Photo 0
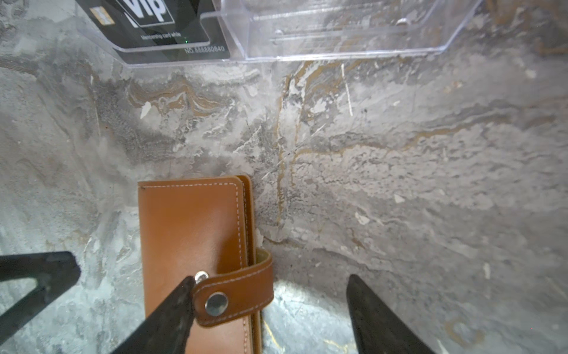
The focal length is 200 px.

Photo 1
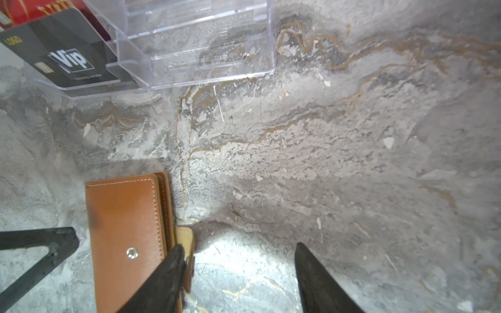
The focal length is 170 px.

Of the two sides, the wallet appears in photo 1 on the left.
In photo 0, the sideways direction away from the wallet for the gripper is right.
